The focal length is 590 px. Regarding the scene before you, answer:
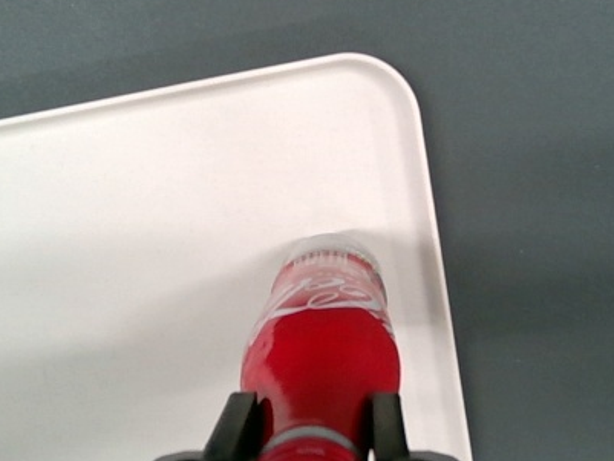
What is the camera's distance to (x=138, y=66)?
11.65 inches

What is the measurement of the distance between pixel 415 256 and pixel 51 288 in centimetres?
19.7

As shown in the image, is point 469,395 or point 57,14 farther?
point 469,395

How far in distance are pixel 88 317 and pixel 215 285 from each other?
7.3 cm

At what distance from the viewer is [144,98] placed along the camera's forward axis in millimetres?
298

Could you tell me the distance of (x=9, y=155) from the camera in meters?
0.309

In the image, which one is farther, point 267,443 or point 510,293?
point 510,293

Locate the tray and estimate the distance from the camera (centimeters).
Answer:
[78,253], 32.1 centimeters

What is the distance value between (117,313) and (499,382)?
21.6 centimetres

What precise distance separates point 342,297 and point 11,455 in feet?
0.878

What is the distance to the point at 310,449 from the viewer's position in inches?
4.95

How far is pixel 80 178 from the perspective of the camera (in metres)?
0.310

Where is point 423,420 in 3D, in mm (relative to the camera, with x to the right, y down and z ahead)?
(66, 108, 333)

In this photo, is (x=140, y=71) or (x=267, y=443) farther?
(x=140, y=71)

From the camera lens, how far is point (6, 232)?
0.320 meters

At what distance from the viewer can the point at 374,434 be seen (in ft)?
0.424

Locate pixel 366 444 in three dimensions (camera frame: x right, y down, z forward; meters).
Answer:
(0.014, 0.050, 0.136)

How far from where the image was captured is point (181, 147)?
0.994ft

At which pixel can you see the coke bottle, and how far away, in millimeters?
(314, 362), 159 millimeters
